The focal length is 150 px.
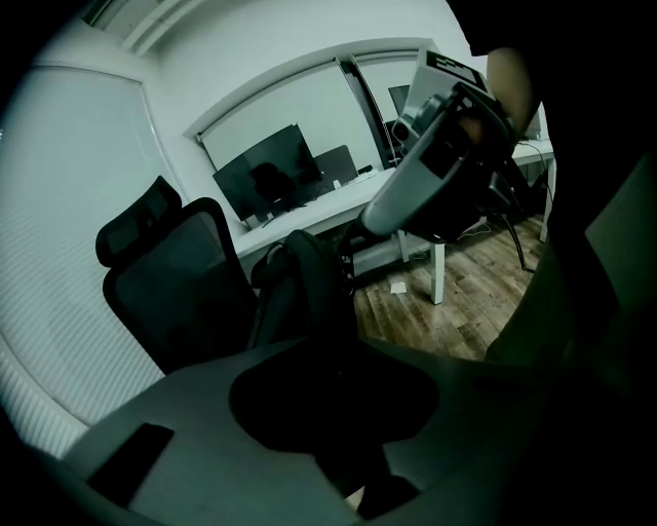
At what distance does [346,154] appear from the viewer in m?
0.937

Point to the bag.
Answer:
(308,280)

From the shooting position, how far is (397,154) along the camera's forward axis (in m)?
1.144

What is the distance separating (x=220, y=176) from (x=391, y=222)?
3.859 feet

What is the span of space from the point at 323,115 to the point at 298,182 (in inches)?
26.44

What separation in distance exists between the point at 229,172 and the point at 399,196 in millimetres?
1133

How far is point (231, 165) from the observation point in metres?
0.809

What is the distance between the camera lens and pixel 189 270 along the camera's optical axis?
1.263ft

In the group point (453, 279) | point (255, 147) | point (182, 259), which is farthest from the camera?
point (453, 279)

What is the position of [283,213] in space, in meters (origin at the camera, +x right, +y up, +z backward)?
(-0.321, 0.342, -1.104)

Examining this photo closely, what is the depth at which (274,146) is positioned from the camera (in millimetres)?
774

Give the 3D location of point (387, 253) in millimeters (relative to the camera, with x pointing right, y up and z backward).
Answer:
(573, 59, -1428)

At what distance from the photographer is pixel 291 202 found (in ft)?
3.551

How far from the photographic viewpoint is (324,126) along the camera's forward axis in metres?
1.012

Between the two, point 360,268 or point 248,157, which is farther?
point 360,268

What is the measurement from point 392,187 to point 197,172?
1.525 meters

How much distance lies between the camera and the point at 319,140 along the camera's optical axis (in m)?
1.064

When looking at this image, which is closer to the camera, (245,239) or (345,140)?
(245,239)
